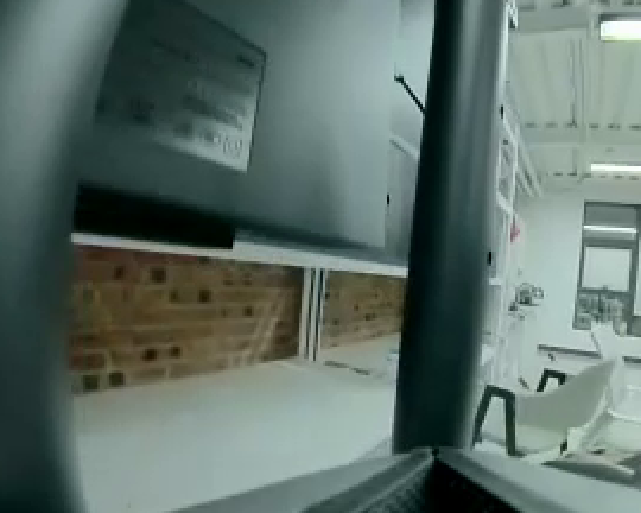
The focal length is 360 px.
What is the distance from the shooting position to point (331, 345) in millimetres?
1693

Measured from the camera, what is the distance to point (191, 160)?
0.140 meters

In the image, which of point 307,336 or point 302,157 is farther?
point 307,336

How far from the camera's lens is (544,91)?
105.33 inches

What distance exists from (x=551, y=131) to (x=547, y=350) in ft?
10.271

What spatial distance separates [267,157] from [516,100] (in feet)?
12.031

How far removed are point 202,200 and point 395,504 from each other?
0.407 feet

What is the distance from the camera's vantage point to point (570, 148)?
3.460 meters

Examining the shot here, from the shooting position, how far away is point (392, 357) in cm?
159.8

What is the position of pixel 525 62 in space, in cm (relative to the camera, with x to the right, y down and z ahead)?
(155.8, -161.5, 238.6)

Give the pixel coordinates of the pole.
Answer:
[449, 141]

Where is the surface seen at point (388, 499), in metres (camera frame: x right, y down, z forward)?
(0.014, 0.062, 0.079)

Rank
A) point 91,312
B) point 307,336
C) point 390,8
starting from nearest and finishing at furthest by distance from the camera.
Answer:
point 390,8, point 91,312, point 307,336

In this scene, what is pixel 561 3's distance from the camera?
5.494 ft

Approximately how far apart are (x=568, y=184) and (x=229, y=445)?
546.7 centimetres

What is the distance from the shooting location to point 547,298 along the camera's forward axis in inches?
175.47

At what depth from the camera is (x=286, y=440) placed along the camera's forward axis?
0.758 m

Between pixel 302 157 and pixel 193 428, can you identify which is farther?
pixel 193 428
